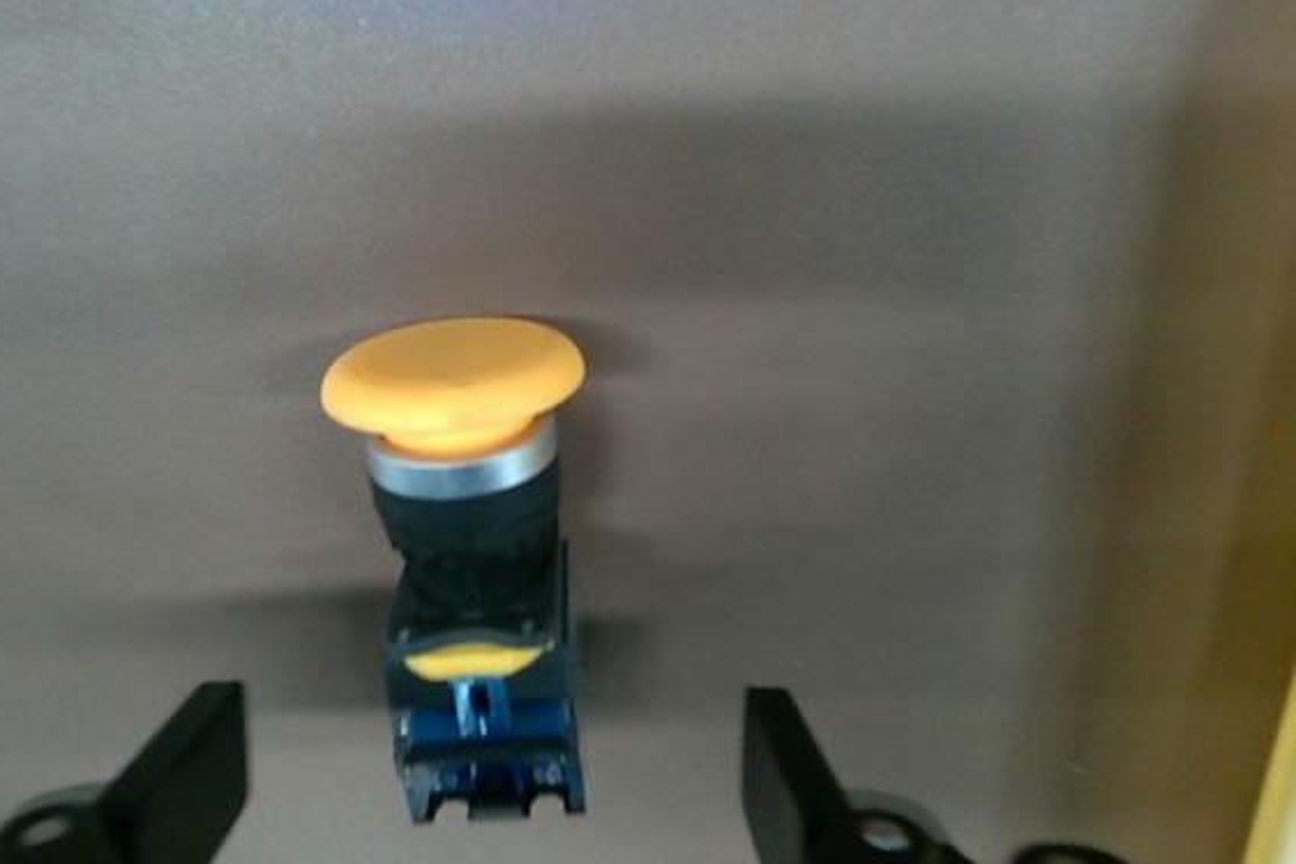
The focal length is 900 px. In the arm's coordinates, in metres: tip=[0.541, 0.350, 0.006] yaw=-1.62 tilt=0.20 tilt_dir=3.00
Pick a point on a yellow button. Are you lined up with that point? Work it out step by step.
Yellow button: at (462, 524)
Going straight down, the gripper lands at: (505, 712)
Offset right in the picture ≈ -0.003 m
Offset up in the picture ≈ 0.050 m
Picture right, in the arm's axes = (cos(yaw), sin(yaw)) = (cos(-1.62), sin(-1.62)) = (-0.049, -0.999)
Picture up, in the arm's axes = (-sin(yaw), cos(yaw)) = (0.999, -0.049)
Move = offset right × picture right + offset up × picture up = -0.003 × (-0.049, -0.999) + 0.050 × (0.999, -0.049) = (0.050, 0.001) m
Goal = tip + move = (0.541, 0.350) + (0.050, 0.001) = (0.591, 0.351) m
Distance to move = √(0.050² + 0.001²) = 0.050 m
Lined up (within 0.02 m)? 0.050 ≥ 0.02, so no
